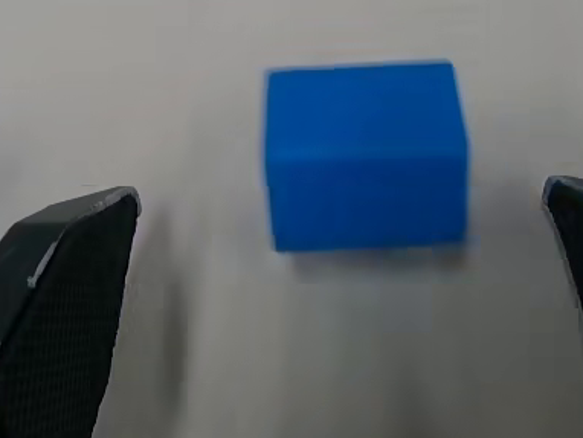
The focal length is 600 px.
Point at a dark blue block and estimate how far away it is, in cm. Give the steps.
Location: (363, 176)
Opposite edges: (265, 161), (467, 152)
Size in pixels = sqrt((467 - 265)^2 + (161 - 152)^2) = 202 px
Real size: about 2.9 cm
Depth = focal length * real size / size in pixels = 600 * 2.9 / 202 = 8.6 cm
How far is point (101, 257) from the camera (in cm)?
8.3
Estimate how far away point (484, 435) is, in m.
0.085
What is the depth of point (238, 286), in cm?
10.4
